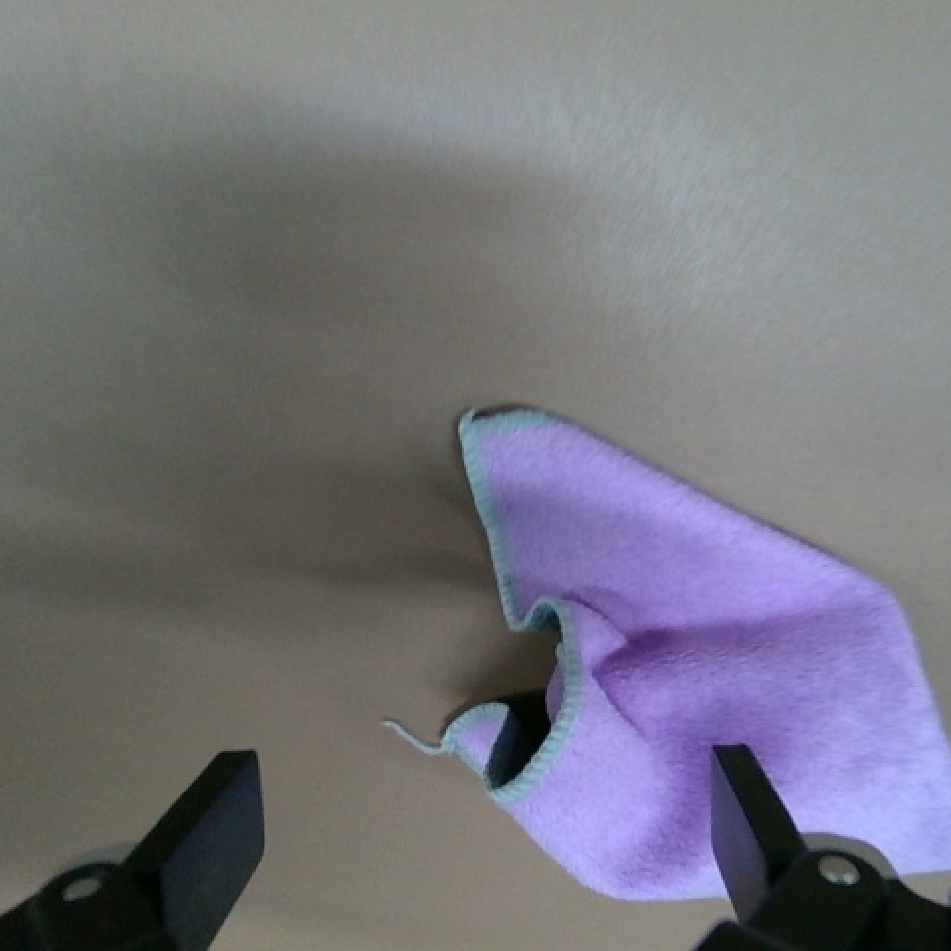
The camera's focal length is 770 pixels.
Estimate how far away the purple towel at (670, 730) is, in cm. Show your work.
True size ≈ 11.2 cm
Edges: (592, 886), (773, 529)
Apparent size = √((773 − 592)² + (886 − 529)²) = 400 px
Depth = focal length × true size ÷ apparent size = 770 × 11.2 ÷ 400 = 21.6 cm
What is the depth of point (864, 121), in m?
0.194
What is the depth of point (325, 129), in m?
0.188
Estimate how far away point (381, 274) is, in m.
0.200
